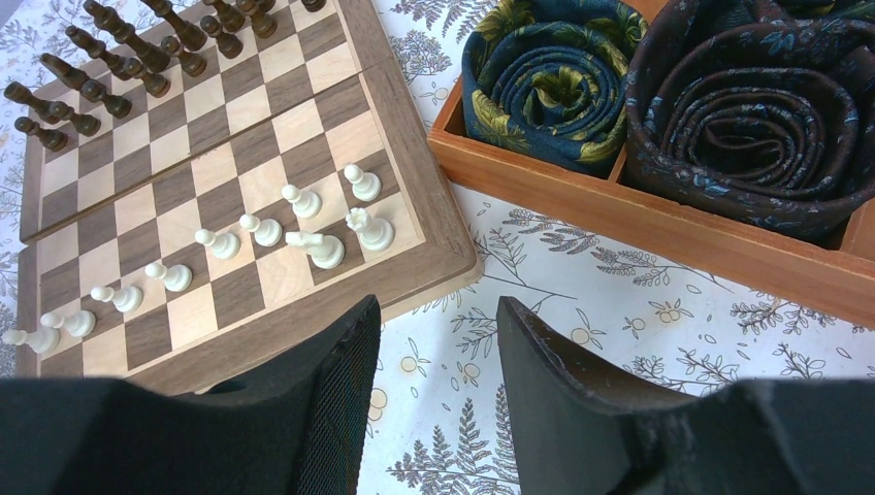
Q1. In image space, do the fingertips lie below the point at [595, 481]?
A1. no

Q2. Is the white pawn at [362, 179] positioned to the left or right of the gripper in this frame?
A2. left

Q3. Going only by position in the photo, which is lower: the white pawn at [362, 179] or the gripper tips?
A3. the gripper tips

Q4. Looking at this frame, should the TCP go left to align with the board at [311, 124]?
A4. yes

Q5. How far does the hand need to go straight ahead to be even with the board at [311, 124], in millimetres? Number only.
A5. 151

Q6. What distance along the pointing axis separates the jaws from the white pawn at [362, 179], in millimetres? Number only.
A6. 99

